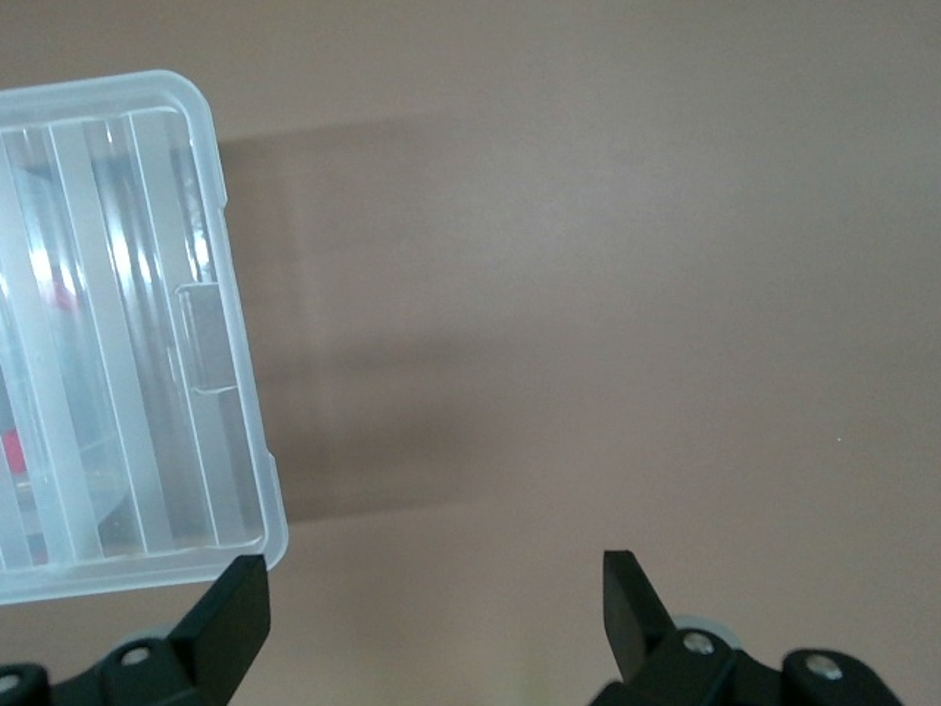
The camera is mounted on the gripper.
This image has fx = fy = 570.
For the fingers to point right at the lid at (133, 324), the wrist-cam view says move up.
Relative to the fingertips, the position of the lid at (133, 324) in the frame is higher.
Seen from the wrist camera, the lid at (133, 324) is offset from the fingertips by 27.9 cm to the left.
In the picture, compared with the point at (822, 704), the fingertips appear higher.
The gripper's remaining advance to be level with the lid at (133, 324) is 33.1 cm.
